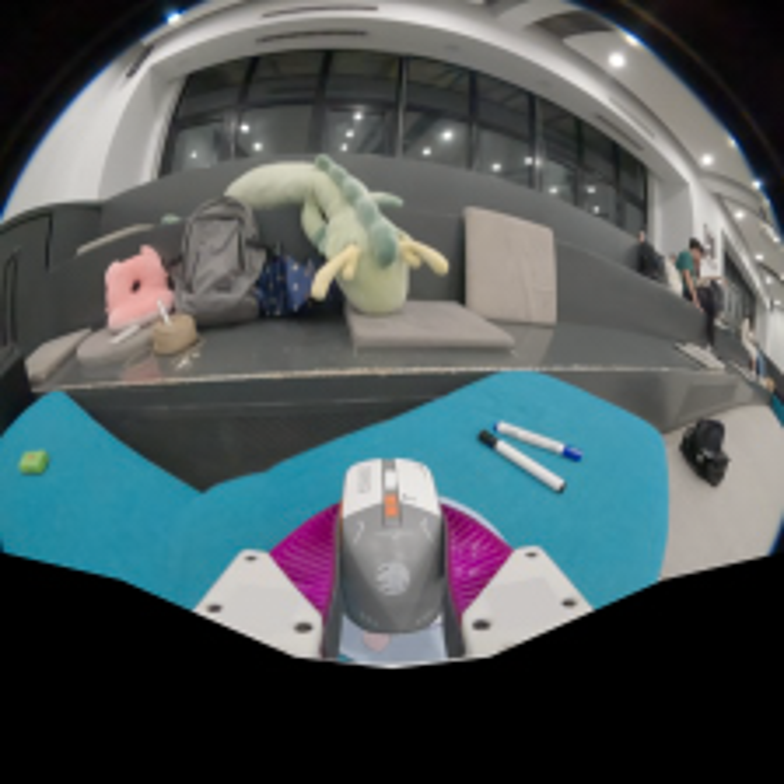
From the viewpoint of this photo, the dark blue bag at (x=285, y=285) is 88.4 cm away.
